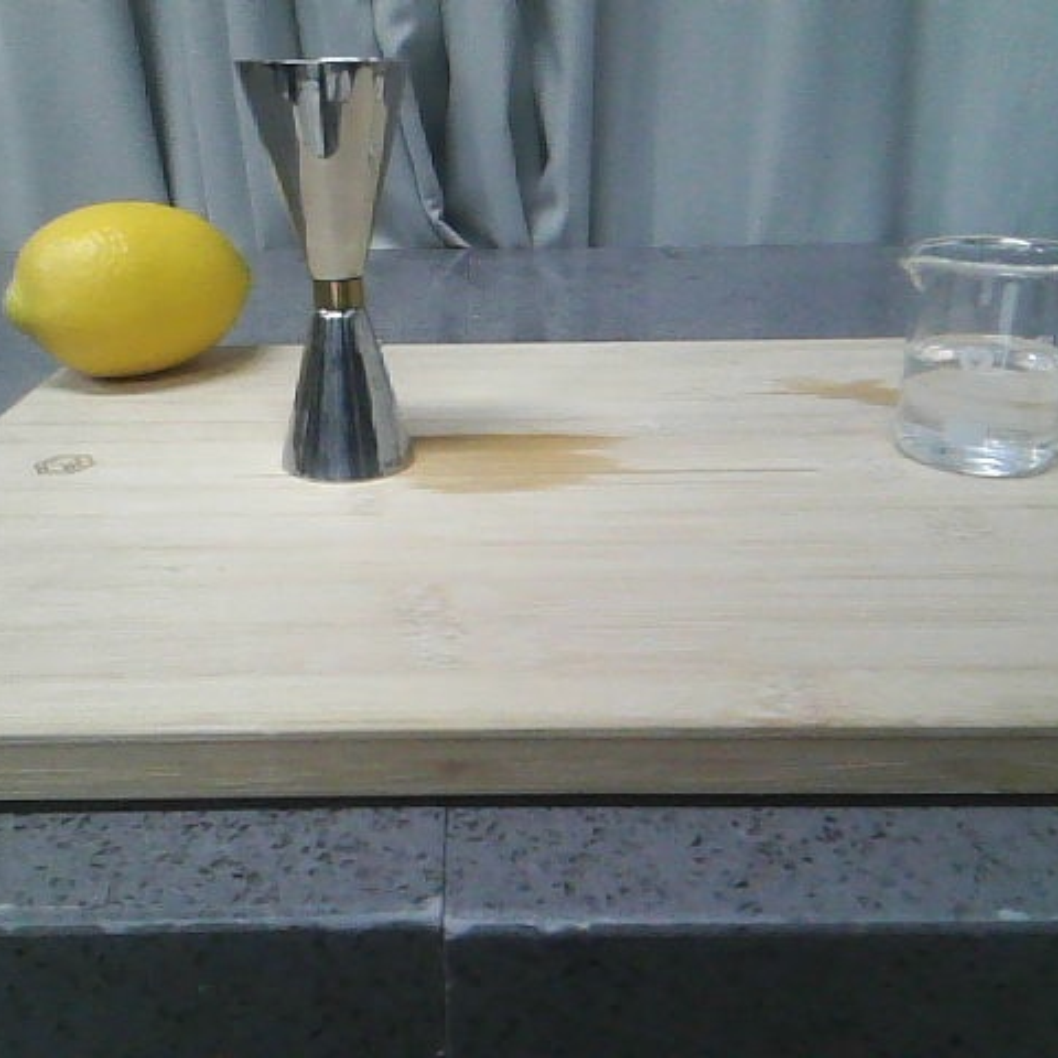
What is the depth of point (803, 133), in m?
0.727
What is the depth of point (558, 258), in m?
0.757
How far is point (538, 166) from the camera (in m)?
0.763
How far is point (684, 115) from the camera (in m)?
0.769
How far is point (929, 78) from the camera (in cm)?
75.4
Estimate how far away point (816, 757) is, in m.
0.204
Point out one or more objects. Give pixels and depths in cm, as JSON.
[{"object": "glass measuring beaker", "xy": [986, 380], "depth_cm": 30.0}, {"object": "grey curtain", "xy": [508, 124], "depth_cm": 73.9}, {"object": "yellow lemon", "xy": [113, 289], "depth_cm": 37.7}]
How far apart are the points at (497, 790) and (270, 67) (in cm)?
62.7
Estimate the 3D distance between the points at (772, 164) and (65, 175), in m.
0.482
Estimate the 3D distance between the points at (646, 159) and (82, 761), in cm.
68.0
